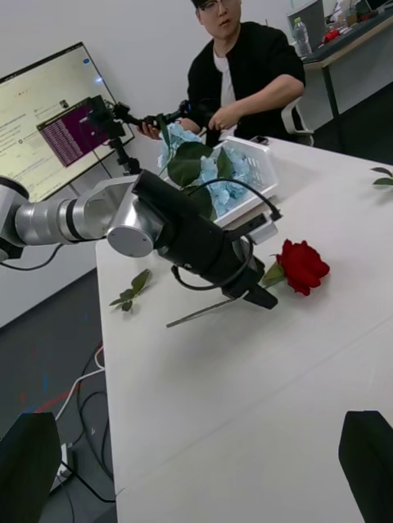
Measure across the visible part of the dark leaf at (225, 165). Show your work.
Physical span ≈ 7.1 cm
Endpoints: (225, 150), (225, 177)
Span in pixels = 177 − 150 = 27 px
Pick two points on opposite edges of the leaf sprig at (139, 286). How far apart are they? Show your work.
Physical span ≈ 11.3 cm
Endpoints: (120, 307), (151, 274)
Span in pixels = √((151 − 120)² + (307 − 274)²) = 45 px
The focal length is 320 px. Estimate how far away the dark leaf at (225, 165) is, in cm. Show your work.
Distance = focal length × physical span ÷ span in pixels = 320 × 7.1 ÷ 27 = 84.1 cm
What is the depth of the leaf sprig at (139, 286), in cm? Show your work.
Distance = focal length × physical span ÷ span in pixels = 320 × 11.3 ÷ 45 = 80.4 cm
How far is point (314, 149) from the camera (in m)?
0.91
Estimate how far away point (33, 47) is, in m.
1.94
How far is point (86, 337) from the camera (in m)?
2.09
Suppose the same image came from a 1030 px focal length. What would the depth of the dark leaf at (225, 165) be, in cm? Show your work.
Distance = focal length × physical span ÷ span in pixels = 1030 × 7.1 ÷ 27 = 270.9 cm
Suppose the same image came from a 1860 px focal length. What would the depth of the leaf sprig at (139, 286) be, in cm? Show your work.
Distance = focal length × physical span ÷ span in pixels = 1860 × 11.3 ÷ 45 = 467.1 cm
